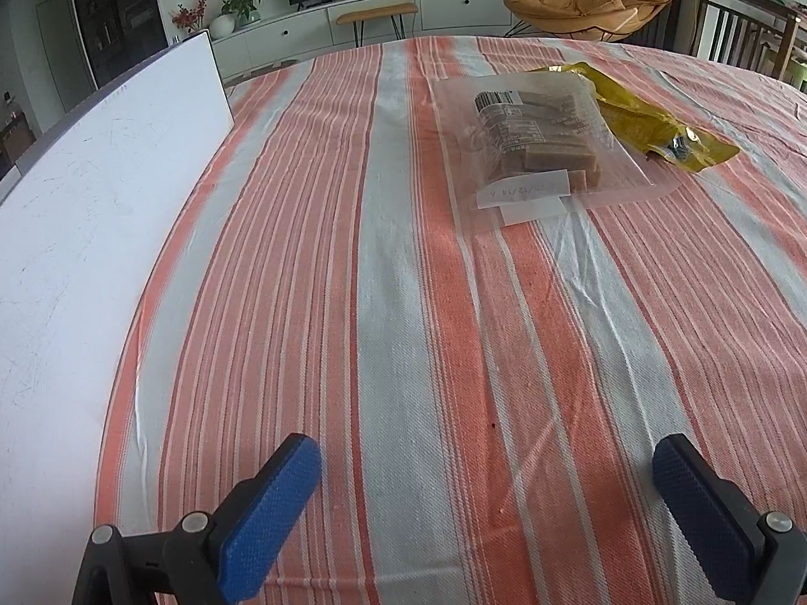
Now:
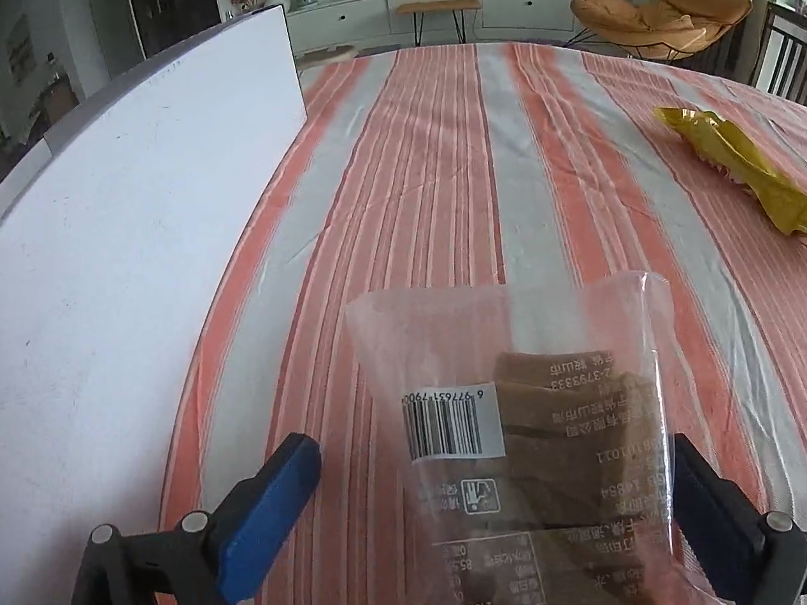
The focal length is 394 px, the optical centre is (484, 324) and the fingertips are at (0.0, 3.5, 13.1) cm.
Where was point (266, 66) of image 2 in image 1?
[194, 86]
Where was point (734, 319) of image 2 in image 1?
[566, 217]
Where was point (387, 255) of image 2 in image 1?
[278, 211]
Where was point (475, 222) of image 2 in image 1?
[346, 177]
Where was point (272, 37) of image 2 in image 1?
[200, 59]
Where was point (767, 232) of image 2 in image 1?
[627, 155]
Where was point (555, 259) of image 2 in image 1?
[403, 195]
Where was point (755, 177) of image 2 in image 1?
[612, 111]
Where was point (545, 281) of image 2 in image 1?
[392, 210]
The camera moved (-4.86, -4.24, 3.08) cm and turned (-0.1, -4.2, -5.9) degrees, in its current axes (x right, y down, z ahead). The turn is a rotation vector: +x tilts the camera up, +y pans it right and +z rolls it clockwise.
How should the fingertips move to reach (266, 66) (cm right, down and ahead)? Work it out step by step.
Match in image 1: (194, 86)
Lens distortion: too large to triangulate
Depth by eye: about 17.3 cm
Right of the camera: about -13.2 cm
Down from the camera: about -15.7 cm
Offset = (right, down, depth) - fingertips = (-13.2, -15.7, 17.3) - (0.0, 3.5, 13.1) = (-13.2, -19.2, 4.2) cm
Between the fingers? no
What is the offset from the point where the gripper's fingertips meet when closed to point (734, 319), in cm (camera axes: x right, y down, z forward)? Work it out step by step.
Match in image 1: (566, 217)
Lens distortion: too large to triangulate
Depth by eye: about 13.9 cm
Right of the camera: about 10.3 cm
Down from the camera: about -0.2 cm
Offset = (right, down, depth) - fingertips = (10.3, -0.2, 13.9) - (0.0, 3.5, 13.1) = (10.3, -3.7, 0.8) cm
Between the fingers? no
